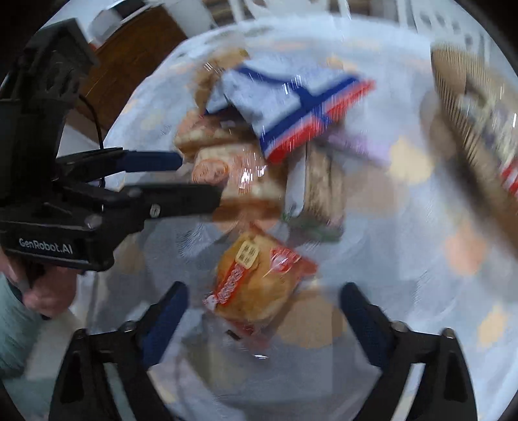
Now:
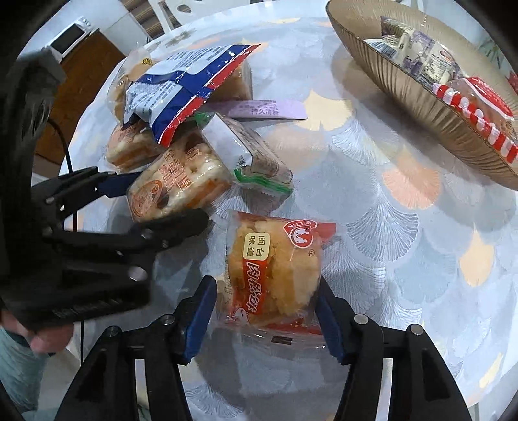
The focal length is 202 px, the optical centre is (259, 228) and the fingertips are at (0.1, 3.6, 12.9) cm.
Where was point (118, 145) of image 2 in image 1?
[192, 132]
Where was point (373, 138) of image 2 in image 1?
[444, 202]
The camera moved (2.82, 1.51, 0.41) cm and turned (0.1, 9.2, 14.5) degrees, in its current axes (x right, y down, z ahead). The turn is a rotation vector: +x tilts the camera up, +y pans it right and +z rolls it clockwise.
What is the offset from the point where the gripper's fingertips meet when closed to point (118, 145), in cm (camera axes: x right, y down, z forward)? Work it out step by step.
Same point in image 1: (192, 132)
Lens distortion: too large to triangulate
Estimated depth ~ 13.5 cm
Right of the camera ~ -12.6 cm
Down from the camera ~ -7.4 cm
Offset = (right, down, depth) - fingertips = (-12.6, -7.4, 13.5) - (0.1, 3.6, 12.9) = (-12.7, -11.0, 0.6) cm
Between the fingers? no
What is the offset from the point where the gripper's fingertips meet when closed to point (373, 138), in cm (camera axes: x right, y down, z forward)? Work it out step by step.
Same point in image 1: (444, 202)
Lens distortion: too large to triangulate
Estimated depth ~ 11.9 cm
Right of the camera ~ 8.3 cm
Down from the camera ~ -6.6 cm
Offset = (right, down, depth) - fingertips = (8.3, -6.6, 11.9) - (0.1, 3.6, 12.9) = (8.2, -10.2, -1.0) cm
Between the fingers? no
